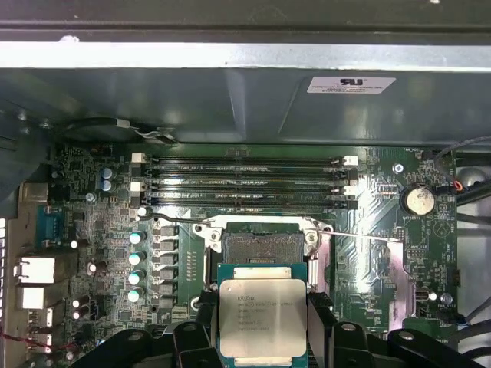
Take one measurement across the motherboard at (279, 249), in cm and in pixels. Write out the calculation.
Actual size: about 28.4 cm
Edges: (76, 255), (455, 244)
Apparent size = sqrt((455 - 76)^2 + (255 - 244)^2) = 379 px
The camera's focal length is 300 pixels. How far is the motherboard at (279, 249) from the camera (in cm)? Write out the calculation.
Distance from the camera = focal length * actual size / apparent size = 300 * 28.4 / 379 = 22.5 cm
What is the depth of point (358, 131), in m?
0.19
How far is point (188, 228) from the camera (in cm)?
22.7
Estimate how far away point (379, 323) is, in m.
0.22
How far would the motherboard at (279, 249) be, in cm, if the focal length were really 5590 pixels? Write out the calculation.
Distance from the camera = focal length * actual size / apparent size = 5590 * 28.4 / 379 = 418.9 cm
